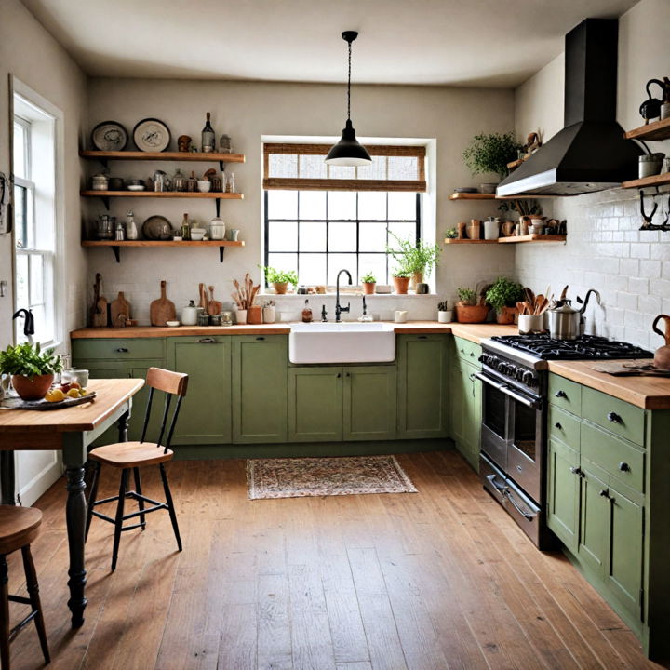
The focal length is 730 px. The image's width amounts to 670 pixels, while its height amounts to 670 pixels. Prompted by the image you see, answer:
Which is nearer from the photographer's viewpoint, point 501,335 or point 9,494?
point 9,494

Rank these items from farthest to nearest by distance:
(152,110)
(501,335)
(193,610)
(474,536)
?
(152,110) > (501,335) > (474,536) > (193,610)

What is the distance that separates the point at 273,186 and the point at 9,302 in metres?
2.73

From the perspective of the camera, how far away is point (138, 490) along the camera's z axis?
4.07 meters

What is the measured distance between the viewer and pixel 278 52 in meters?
5.20

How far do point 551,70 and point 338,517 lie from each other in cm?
362

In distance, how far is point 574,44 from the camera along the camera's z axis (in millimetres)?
4676

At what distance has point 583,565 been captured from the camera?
3.47 meters

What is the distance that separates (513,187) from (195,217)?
2704 millimetres

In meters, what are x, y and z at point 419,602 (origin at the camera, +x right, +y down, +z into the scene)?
(0.38, 1.19, 3.24)

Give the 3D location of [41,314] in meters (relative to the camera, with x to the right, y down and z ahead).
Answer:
(-2.03, -0.14, 5.03)

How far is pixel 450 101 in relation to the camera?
20.5ft

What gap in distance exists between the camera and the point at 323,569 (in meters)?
3.59

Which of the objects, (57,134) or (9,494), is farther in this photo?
(57,134)

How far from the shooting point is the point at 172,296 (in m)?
6.12

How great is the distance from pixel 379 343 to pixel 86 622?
10.2 feet

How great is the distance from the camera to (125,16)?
4488mm

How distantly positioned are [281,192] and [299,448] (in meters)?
2.28

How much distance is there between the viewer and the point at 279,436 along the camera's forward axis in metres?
5.65

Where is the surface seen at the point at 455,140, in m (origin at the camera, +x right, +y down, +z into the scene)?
(1.04, -1.68, 6.26)

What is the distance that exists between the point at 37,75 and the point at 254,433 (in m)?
2.90

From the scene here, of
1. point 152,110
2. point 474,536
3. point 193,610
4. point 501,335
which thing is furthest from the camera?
point 152,110

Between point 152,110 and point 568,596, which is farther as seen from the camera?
point 152,110
